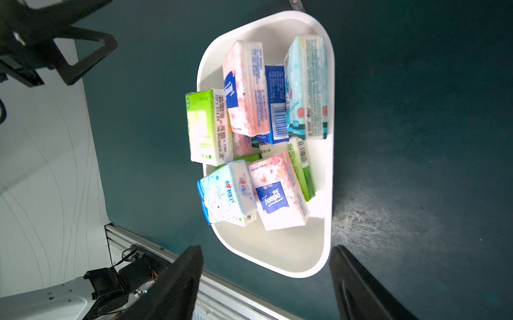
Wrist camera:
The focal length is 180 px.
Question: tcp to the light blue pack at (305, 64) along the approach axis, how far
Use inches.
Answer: ~3.7 in

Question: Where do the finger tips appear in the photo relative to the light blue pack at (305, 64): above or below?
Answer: below

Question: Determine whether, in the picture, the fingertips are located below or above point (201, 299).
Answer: above

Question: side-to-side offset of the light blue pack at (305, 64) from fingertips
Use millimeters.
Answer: right 29 mm

